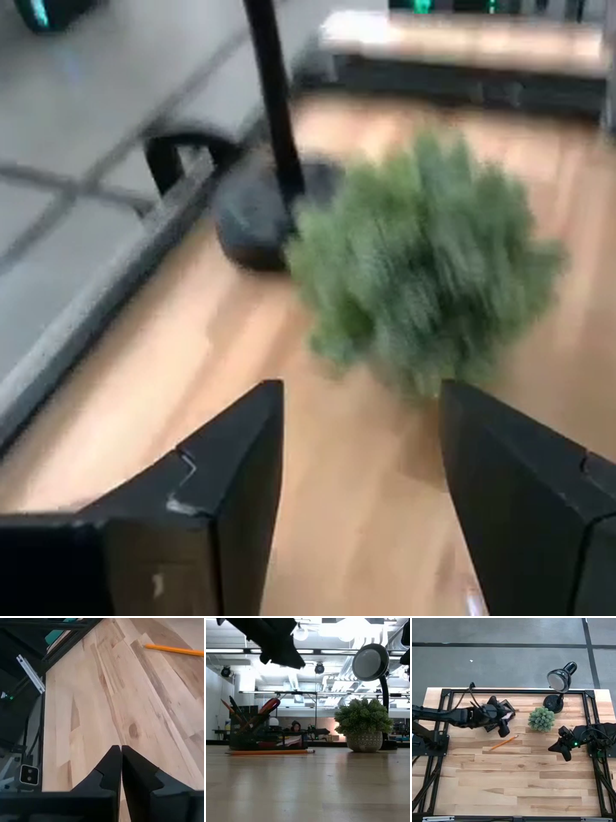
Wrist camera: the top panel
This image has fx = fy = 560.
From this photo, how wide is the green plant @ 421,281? 12.0 cm
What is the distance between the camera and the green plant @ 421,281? 26.2 cm
